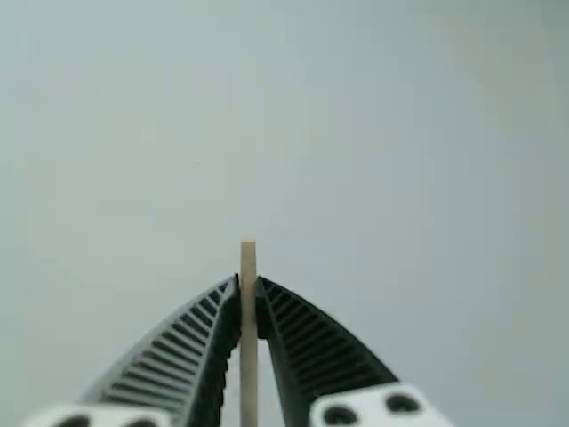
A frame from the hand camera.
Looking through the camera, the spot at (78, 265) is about 35 cm away.
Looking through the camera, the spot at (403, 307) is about 40 cm away.
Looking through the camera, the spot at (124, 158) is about 37 cm away.
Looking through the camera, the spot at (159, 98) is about 38 cm away.
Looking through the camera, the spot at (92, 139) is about 37 cm away.
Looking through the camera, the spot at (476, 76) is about 45 cm away.
